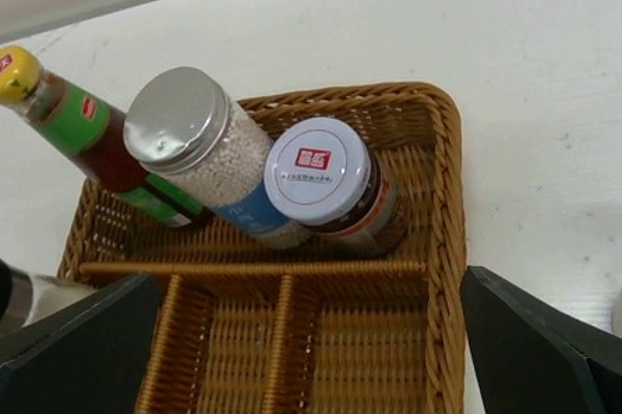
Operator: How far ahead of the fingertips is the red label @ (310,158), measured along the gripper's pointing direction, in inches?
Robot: Roughly 5.5 in ahead of the tips.
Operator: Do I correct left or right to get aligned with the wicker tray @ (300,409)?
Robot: Left, I think.
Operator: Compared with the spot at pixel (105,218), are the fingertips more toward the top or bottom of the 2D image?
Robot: The fingertips are closer to the bottom edge than the spot at pixel (105,218).
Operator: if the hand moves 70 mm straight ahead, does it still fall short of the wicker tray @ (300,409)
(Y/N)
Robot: N
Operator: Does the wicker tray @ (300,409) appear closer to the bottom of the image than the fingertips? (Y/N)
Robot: Y.
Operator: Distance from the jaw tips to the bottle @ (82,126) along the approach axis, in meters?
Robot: Around 0.168 m forward.
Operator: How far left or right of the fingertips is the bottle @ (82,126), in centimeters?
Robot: Should be 13.9 cm left.
